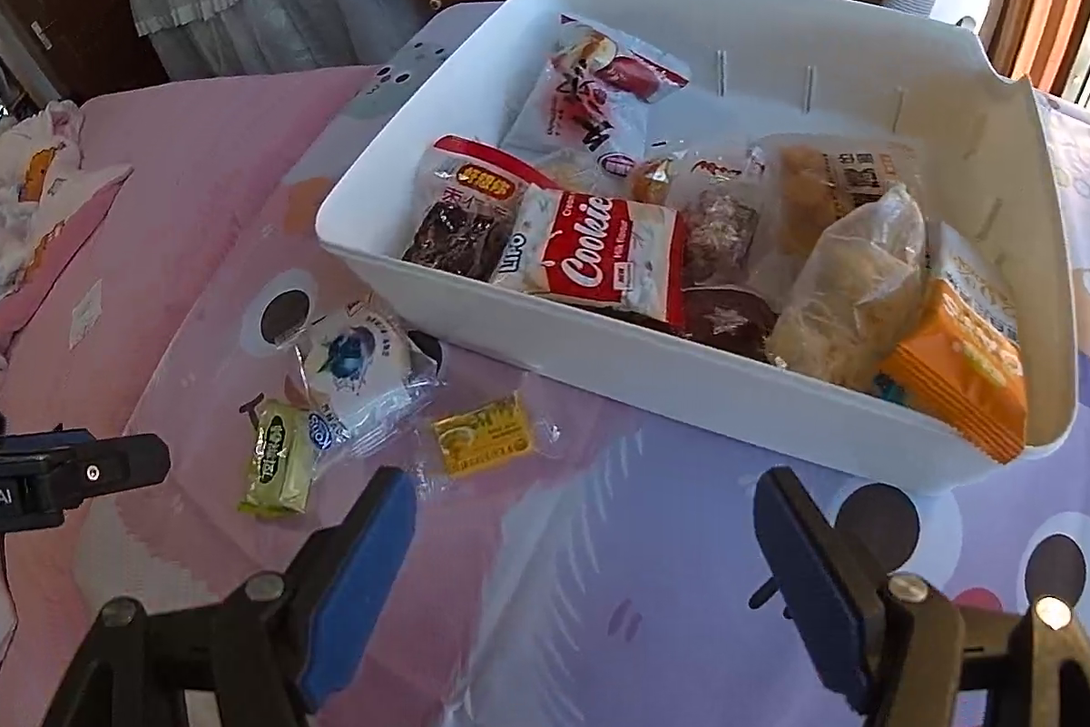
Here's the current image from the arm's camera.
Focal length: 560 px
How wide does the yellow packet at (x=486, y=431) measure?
Approx. 26 mm.
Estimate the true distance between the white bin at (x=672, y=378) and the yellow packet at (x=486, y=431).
Approx. 90 mm.
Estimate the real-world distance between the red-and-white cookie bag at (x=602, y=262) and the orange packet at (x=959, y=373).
Approx. 142 mm.
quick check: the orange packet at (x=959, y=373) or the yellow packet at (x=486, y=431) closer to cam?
The orange packet.
